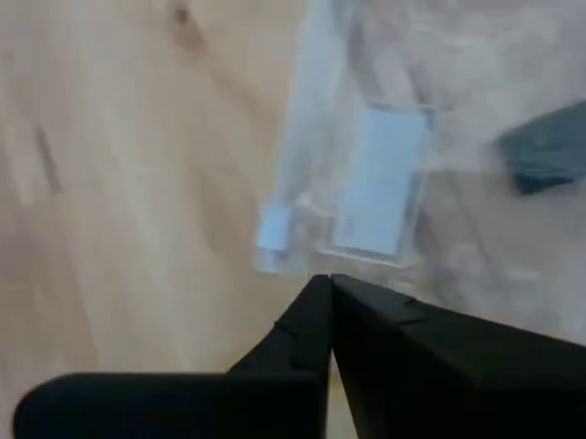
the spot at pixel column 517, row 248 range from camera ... 4.9 inches
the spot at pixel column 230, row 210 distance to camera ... 5.5 inches
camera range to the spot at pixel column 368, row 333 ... 2.9 inches
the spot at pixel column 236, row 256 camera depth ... 5.4 inches
